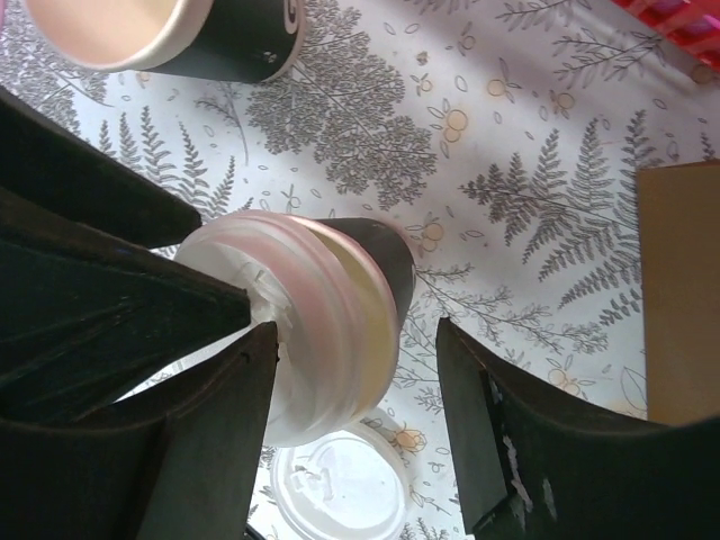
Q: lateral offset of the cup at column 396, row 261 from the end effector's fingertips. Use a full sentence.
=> The arm's lateral step to align the jaws with the cup at column 396, row 261 is 2.0 cm to the right.
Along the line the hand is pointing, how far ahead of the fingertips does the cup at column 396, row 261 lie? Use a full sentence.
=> The forward distance from the fingertips along the approach axis to the cup at column 396, row 261 is 7.3 cm.
